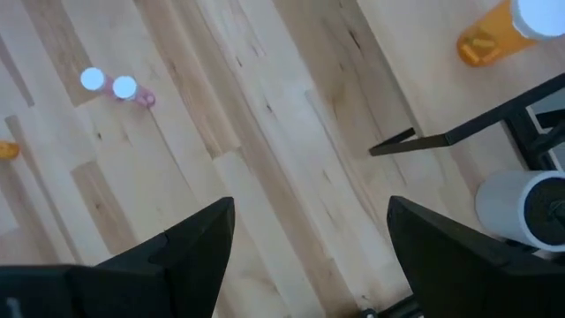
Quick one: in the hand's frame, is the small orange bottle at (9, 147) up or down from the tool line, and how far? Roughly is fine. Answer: 6 centimeters down.
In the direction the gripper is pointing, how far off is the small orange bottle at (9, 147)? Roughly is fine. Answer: 25 centimeters.
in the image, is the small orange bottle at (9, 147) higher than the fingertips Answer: Yes.
